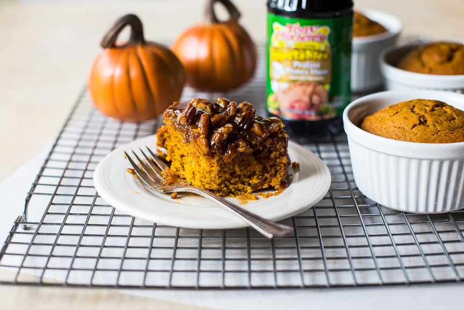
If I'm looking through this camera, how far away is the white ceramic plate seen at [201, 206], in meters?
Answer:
I'd estimate 0.433 m.
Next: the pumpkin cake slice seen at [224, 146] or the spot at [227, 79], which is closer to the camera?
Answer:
The pumpkin cake slice seen at [224, 146] is nearer the lens.
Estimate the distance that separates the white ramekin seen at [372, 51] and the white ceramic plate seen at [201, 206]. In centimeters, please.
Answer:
The distance is about 28.7 cm.
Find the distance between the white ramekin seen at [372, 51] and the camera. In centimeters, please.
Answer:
Roughly 63.9 cm from the viewpoint.
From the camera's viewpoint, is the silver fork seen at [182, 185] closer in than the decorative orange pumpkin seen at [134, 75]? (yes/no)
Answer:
yes
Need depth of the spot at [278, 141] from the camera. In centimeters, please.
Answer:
The spot at [278, 141] sits about 45.2 cm away.
